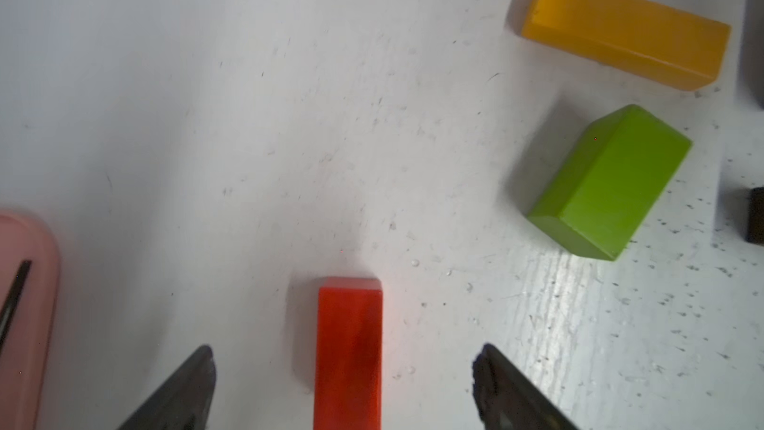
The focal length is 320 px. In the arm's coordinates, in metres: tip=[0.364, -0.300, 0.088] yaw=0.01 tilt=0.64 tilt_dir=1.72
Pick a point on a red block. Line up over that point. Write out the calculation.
Red block: at (348, 362)
Spot straight below the gripper: (355, 318)
Error right in the image ≈ -0.003 m
Error up in the image ≈ -0.017 m
Image right, in the arm's axes = (cos(yaw), sin(yaw)) = (cos(0.01), sin(0.01)) = (1.000, 0.010)
Image up, in the arm's axes = (-sin(yaw), cos(yaw)) = (-0.010, 1.000)
Move = error right × image right + error up × image up = -0.003 × (1.000, 0.010) + (-0.017) × (-0.010, 1.000) = (-0.003, -0.017) m
Goal = tip + move = (0.364, -0.300) + (-0.003, -0.017) = (0.361, -0.317) m
Distance to move = √((-0.003)² + (-0.017)²) = 0.017 m
Lined up before the move (within 0.02 m)? 0.017 < 0.02, so yes
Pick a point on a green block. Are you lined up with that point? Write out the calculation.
Green block: at (590, 210)
Spot straight below the gripper: (355, 318)
Error right in the image ≈ 0.102 m
Error up in the image ≈ 0.043 m
Image right, in the arm's axes = (cos(yaw), sin(yaw)) = (cos(0.01), sin(0.01)) = (1.000, 0.010)
Image up, in the arm's axes = (-sin(yaw), cos(yaw)) = (-0.010, 1.000)
Move = error right × image right + error up × image up = 0.102 × (1.000, 0.010) + 0.043 × (-0.010, 1.000) = (0.102, 0.044) m
Goal = tip + move = (0.364, -0.300) + (0.102, 0.044) = (0.466, -0.256) m
Distance to move = √(0.102² + 0.044²) = 0.111 m
Lined up (within 0.02 m)? 0.111 ≥ 0.02, so no
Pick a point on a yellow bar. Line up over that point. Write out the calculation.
Yellow bar: at (663, 44)
Spot straight below the gripper: (355, 318)
Error right in the image ≈ 0.154 m
Error up in the image ≈ 0.120 m
Image right, in the arm's axes = (cos(yaw), sin(yaw)) = (cos(0.01), sin(0.01)) = (1.000, 0.010)
Image up, in the arm's axes = (-sin(yaw), cos(yaw)) = (-0.010, 1.000)
Move = error right × image right + error up × image up = 0.154 × (1.000, 0.010) + 0.120 × (-0.010, 1.000) = (0.153, 0.122) m
Goal = tip + move = (0.364, -0.300) + (0.153, 0.122) = (0.517, -0.178) m
Distance to move = √(0.153² + 0.122²) = 0.196 m
Lined up before the move (within 0.02 m)? 0.196 ≥ 0.02, so no
